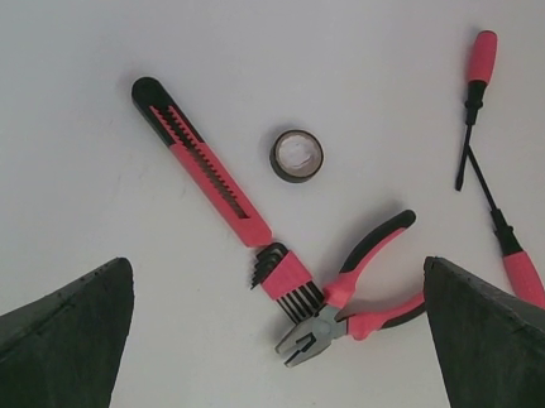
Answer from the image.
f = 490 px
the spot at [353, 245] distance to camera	0.398 m
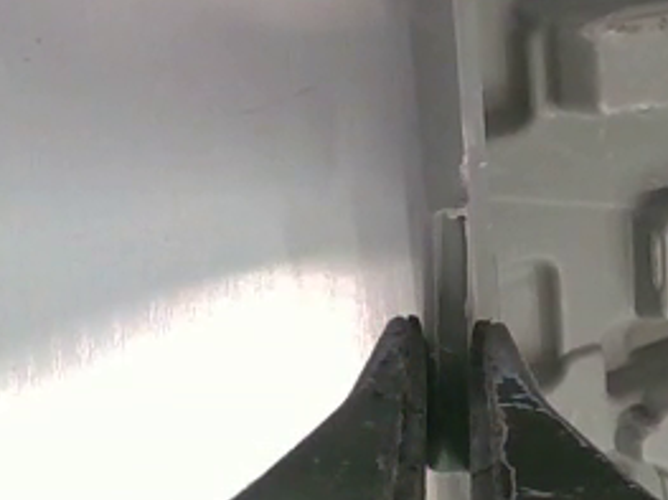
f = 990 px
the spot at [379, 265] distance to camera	0.173 m
